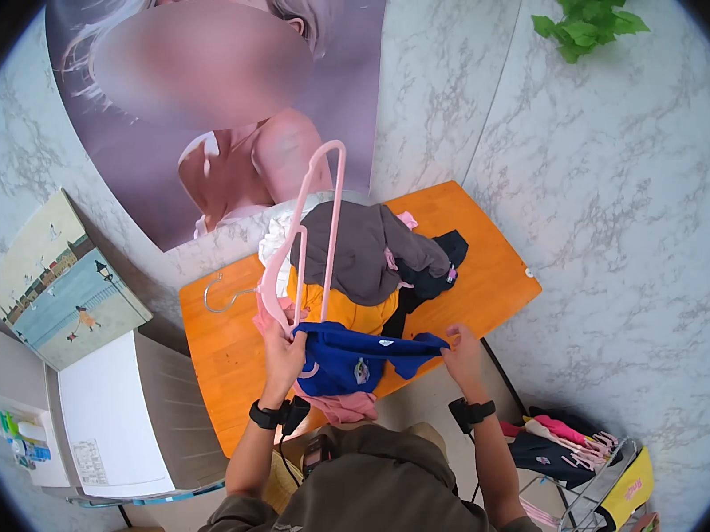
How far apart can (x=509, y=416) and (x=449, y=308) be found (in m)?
0.899

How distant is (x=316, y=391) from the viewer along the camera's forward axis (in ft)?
2.119

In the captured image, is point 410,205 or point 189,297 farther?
point 410,205

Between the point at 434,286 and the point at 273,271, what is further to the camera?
the point at 434,286

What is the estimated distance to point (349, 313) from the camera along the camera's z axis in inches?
29.91

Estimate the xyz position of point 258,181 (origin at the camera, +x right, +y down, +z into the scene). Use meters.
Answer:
(-0.260, -0.227, 0.678)

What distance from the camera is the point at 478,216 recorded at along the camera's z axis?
0.985 metres

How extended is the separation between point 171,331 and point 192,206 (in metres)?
0.689

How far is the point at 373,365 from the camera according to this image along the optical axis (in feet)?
2.096

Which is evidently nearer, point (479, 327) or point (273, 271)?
point (273, 271)

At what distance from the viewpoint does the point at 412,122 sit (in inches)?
29.32

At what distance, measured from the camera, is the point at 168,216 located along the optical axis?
1.925ft

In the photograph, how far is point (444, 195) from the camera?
1.037m

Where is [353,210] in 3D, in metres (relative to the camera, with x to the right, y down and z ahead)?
(-0.004, -0.154, 0.753)

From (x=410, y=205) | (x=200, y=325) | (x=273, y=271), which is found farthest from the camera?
(x=410, y=205)

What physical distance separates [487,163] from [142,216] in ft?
3.910

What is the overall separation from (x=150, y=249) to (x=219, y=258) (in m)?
0.247

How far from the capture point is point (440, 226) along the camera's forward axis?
950 millimetres

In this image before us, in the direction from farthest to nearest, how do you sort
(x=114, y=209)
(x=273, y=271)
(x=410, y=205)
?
(x=410, y=205) > (x=114, y=209) > (x=273, y=271)

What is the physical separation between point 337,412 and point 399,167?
78.8 cm

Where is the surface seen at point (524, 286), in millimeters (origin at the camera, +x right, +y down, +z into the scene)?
(593, 69, 826)

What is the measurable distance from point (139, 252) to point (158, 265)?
0.094 m

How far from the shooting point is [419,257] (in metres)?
0.766
